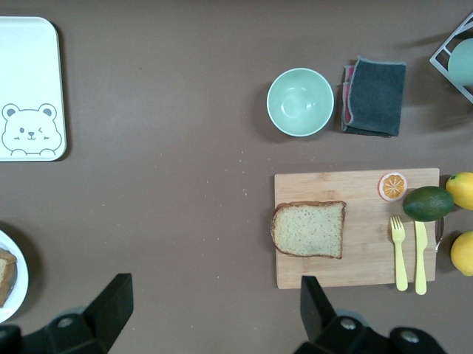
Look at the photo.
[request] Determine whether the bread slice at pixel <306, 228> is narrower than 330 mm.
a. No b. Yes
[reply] b
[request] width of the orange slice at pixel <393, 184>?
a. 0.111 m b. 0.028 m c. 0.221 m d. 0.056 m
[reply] d
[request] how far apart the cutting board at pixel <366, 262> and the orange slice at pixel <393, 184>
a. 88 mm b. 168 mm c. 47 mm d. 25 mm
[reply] b
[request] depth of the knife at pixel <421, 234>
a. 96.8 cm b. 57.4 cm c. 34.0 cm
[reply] b
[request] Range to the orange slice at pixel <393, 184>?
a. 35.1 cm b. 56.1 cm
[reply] b
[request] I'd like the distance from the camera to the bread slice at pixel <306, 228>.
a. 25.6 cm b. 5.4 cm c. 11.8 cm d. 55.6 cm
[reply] d
